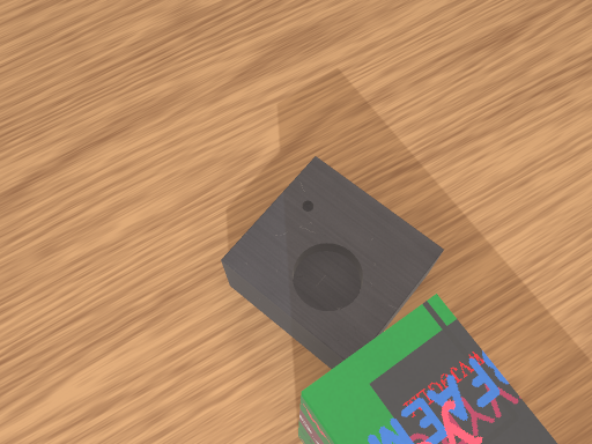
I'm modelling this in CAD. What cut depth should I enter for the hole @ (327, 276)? about 1.1 cm
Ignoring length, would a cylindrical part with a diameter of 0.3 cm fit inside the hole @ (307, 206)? yes
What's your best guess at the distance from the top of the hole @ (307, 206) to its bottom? about 0.4 cm
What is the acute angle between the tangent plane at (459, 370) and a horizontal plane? about 0 degrees
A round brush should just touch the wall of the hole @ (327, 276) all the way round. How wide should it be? about 3.2 cm
